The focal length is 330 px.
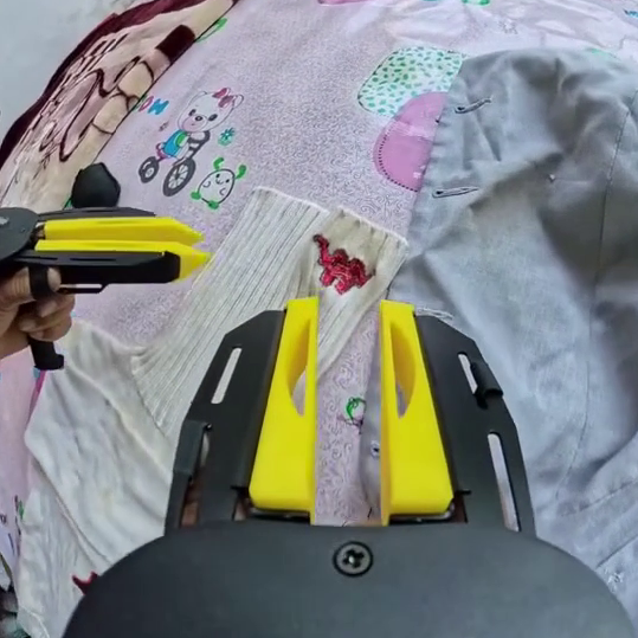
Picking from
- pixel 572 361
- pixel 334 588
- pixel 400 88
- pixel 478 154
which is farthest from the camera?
pixel 400 88

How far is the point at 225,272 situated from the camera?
33.9 centimetres

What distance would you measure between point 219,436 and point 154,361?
1.043 ft

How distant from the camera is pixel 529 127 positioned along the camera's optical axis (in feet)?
0.739

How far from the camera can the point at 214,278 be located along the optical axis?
343 millimetres

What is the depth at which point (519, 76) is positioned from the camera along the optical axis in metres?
0.224

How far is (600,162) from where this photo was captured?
0.177 metres

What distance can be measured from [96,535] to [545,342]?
46.8 centimetres

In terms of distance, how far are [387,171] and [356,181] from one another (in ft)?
0.107

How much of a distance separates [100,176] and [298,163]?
0.392m

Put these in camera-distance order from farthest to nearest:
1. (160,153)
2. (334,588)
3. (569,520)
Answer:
(160,153), (569,520), (334,588)

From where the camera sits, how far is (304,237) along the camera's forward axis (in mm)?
315

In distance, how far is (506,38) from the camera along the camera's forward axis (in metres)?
0.293

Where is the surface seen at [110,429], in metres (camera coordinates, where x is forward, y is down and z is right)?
(0.341, 0.131, -0.247)

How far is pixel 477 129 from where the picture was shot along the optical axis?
0.824 ft

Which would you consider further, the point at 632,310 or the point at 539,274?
the point at 539,274

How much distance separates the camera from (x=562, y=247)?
22.1 centimetres

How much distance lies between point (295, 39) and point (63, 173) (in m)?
0.540

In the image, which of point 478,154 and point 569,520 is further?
point 478,154

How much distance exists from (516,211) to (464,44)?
0.278 metres

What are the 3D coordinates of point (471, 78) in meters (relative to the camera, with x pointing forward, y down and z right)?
(0.260, -0.245, 0.153)

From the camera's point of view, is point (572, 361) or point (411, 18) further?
point (411, 18)

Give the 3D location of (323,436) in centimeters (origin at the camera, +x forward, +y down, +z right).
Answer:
(26.2, 9.5, 0.3)
